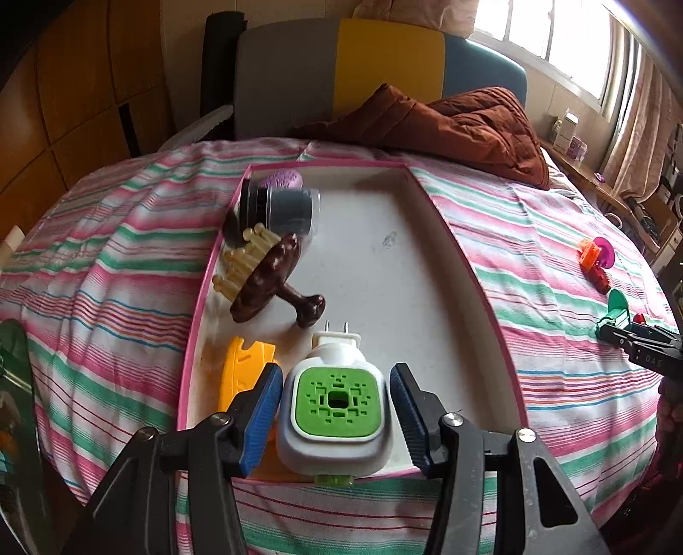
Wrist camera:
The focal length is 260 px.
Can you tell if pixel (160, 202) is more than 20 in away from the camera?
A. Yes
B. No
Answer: B
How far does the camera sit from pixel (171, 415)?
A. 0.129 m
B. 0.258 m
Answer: A
